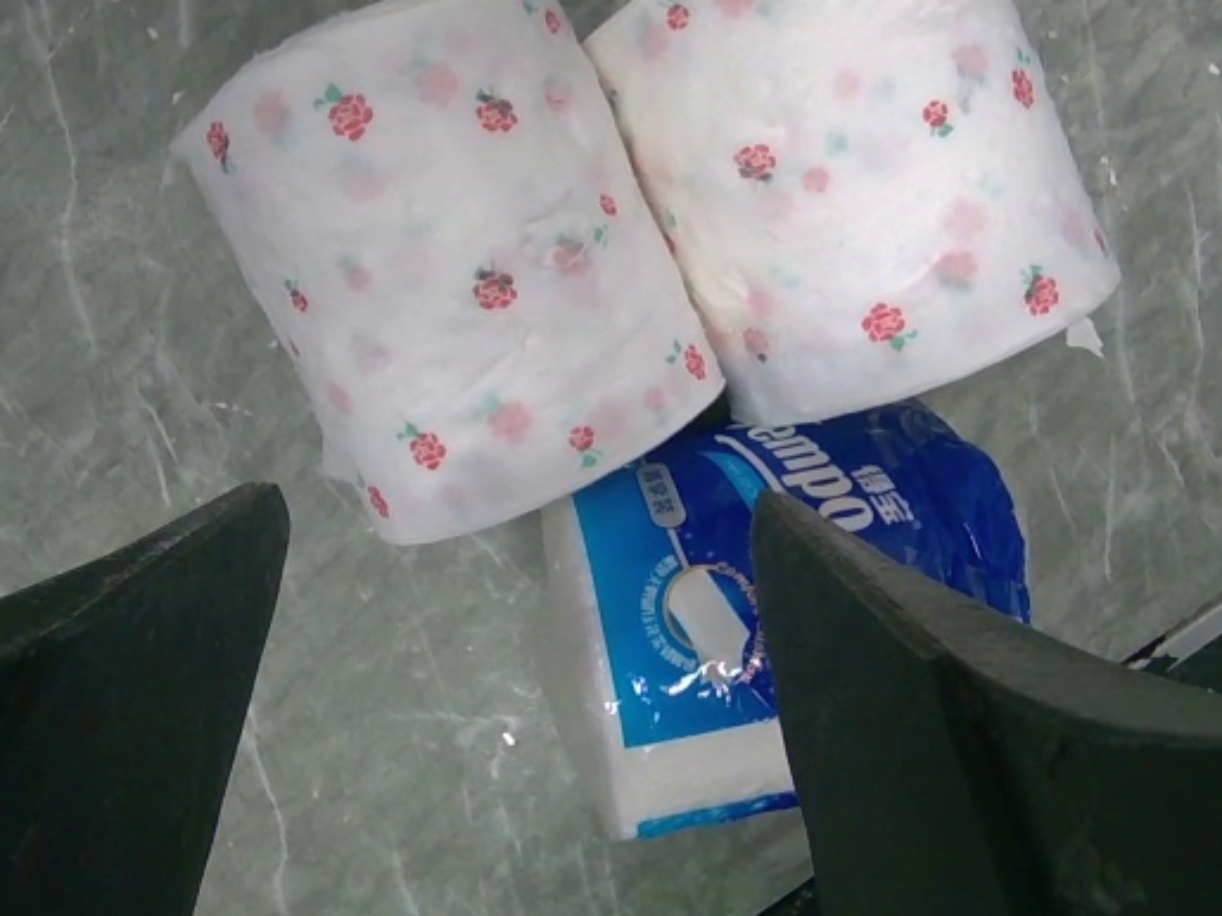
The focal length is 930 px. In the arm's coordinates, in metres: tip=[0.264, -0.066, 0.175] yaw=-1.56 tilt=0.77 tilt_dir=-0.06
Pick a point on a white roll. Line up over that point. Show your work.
White roll: pixel (836, 115)
Where the gripper would land: (546, 455)
Error right in the image ≈ 0.067 m
Error up in the image ≈ 0.076 m
Image right, in the arm's axes = (cos(yaw), sin(yaw)) = (cos(-1.56), sin(-1.56)) = (0.011, -1.000)
Image up, in the arm's axes = (-sin(yaw), cos(yaw)) = (1.000, 0.011)
Move = error right × image right + error up × image up = 0.067 × (0.011, -1.000) + 0.076 × (1.000, 0.011) = (0.077, -0.066) m
New position = tip + move = (0.264, -0.066) + (0.077, -0.066) = (0.341, -0.132) m
Distance to move = √(0.077² + (-0.066)²) = 0.101 m
Lined up to begin with (within 0.02 m)? 0.101 ≥ 0.02, so no
